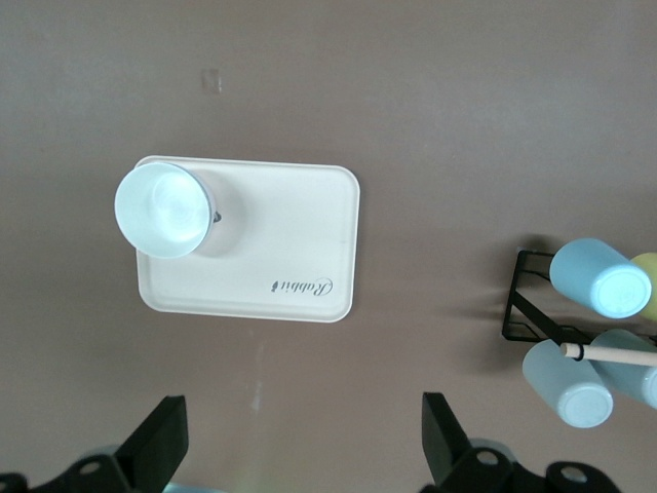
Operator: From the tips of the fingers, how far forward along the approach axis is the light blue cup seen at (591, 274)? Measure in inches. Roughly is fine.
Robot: 9 inches
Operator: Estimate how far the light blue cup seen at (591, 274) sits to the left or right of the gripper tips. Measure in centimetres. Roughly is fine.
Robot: 28 centimetres right
